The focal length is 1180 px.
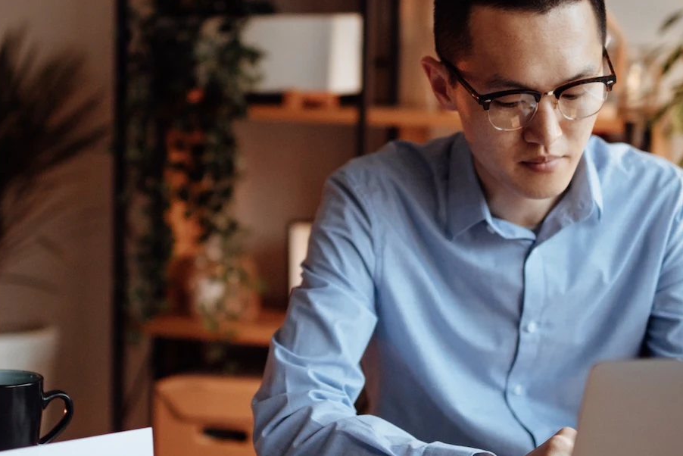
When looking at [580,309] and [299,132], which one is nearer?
[580,309]

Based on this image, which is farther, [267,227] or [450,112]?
[267,227]

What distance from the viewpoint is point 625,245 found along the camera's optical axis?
5.59 ft

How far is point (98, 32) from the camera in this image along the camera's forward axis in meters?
3.31

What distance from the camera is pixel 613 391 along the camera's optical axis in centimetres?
98

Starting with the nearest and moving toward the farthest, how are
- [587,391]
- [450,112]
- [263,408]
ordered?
[587,391] < [263,408] < [450,112]

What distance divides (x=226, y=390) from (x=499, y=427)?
125 centimetres

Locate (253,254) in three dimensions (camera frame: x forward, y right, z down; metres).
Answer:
(3.25, -0.24, 0.07)

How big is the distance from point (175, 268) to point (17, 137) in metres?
0.54

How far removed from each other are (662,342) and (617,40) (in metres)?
1.27

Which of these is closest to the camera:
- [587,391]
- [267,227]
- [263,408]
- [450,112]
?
[587,391]

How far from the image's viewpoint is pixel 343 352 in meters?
1.56

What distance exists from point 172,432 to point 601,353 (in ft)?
4.66

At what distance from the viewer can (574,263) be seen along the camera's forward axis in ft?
5.55

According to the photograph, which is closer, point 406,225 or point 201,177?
point 406,225

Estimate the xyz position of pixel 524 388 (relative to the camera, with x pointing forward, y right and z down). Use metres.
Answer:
(1.69, 0.26, 0.23)

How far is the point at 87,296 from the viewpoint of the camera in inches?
134

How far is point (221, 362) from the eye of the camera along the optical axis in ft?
9.73

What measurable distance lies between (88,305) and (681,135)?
5.62 feet

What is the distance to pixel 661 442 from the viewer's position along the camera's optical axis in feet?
3.28

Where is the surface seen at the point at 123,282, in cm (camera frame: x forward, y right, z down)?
(299, -56, 14)

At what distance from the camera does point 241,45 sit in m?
2.79

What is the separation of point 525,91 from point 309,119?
4.49 ft
